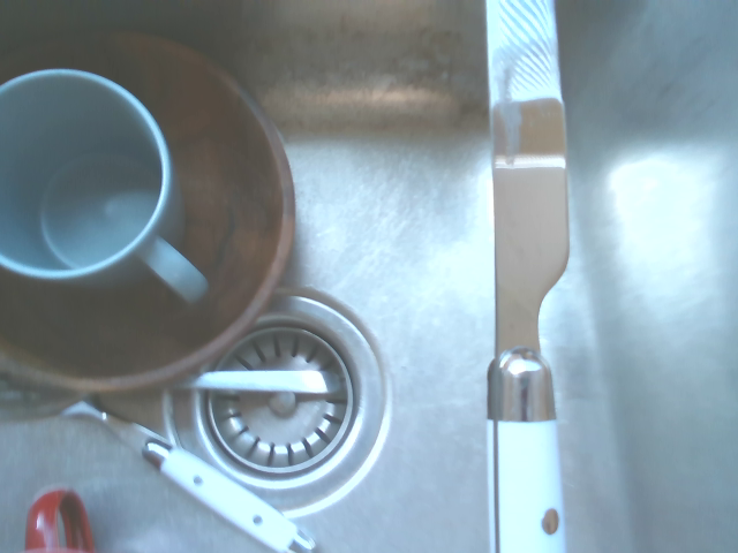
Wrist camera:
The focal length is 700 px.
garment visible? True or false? False
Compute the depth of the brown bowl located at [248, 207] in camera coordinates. 37.6 cm
